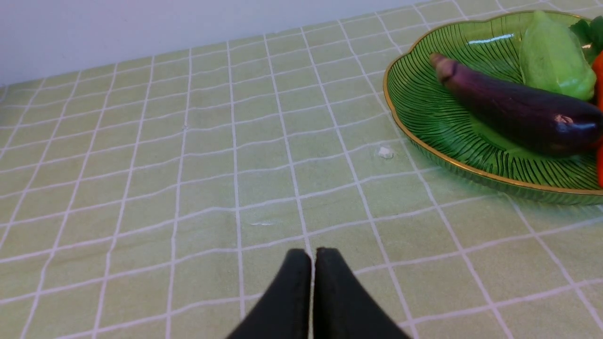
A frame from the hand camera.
please estimate depth for the spot at (186, 254)
Answer:
About 28.6 cm.
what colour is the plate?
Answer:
the plate is green with a tan or brownish rim.
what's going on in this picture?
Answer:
a dark gripper points down over a table with a pale checked covering, and there's a green plate of vegetables at the upper right.
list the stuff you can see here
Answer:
a checked table covering, a green plate, a purple eggplant, a light green vegetable, some red items at the edge and a dark gripper.
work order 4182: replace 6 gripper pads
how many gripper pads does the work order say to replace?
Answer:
it says to replace 6 gripper pads.
